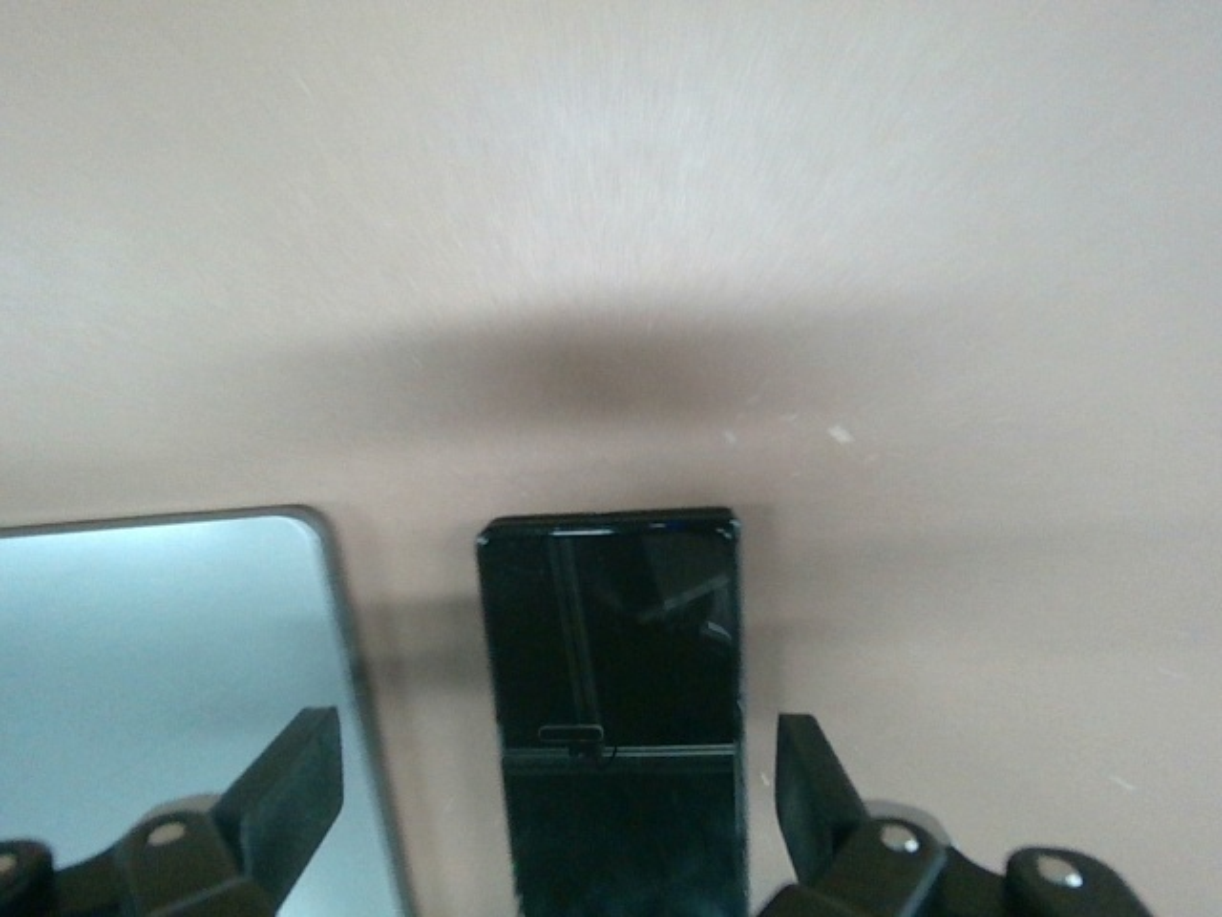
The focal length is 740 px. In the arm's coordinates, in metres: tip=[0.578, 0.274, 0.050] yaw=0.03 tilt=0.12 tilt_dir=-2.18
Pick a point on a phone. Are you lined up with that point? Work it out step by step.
Phone: at (613, 629)
Going straight down, the gripper lands at: (584, 653)
Error right in the image ≈ 0.008 m
Error up in the image ≈ 0.008 m
Image right, in the arm's axes = (cos(yaw), sin(yaw)) = (cos(0.03), sin(0.03)) = (1.000, 0.030)
Image up, in the arm's axes = (-sin(yaw), cos(yaw)) = (-0.030, 1.000)
Move = error right × image right + error up × image up = 0.008 × (1.000, 0.030) + 0.008 × (-0.030, 1.000) = (0.008, 0.008) m
Goal = tip + move = (0.578, 0.274) + (0.008, 0.008) = (0.586, 0.282) m
Distance to move = √(0.008² + 0.008²) = 0.011 m
Lined up (within 0.02 m)? 0.011 < 0.02, so yes
